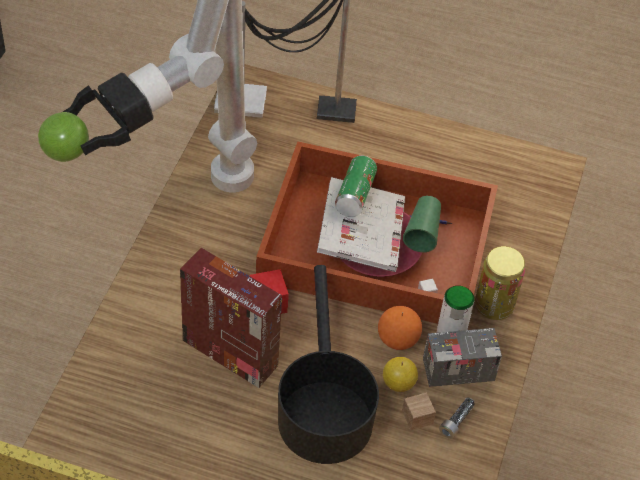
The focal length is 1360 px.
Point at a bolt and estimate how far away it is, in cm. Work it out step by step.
Position in the image: (456, 419)
Opposite edges: (443, 435), (472, 399)
Size in the image = sqrt((472 - 443)^2 + (435 - 399)^2) = 46 px
Real size: about 8.2 cm
Distance from the camera = focal length * real size / size in the image = 1360 * 8.2 / 46 = 242.4 cm
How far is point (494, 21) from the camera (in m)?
4.07
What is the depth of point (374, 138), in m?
2.79
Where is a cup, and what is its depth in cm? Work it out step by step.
Position in the image: (423, 225)
Opposite edges: (418, 251), (426, 196)
Size in the image = sqrt((426 - 418)^2 + (251 - 196)^2) = 56 px
Real size: about 10.7 cm
Distance from the camera = focal length * real size / size in the image = 1360 * 10.7 / 56 = 259.9 cm
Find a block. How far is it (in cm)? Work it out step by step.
Position in the image: (418, 411)
Opposite edges: (414, 396), (423, 426)
Size in the image = sqrt((423 - 414)^2 + (426 - 396)^2) = 31 px
Real size: about 5.4 cm
Distance from the camera = focal length * real size / size in the image = 1360 * 5.4 / 31 = 236.9 cm
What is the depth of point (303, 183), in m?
2.69
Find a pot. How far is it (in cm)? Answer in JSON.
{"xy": [326, 396], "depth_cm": 238.3}
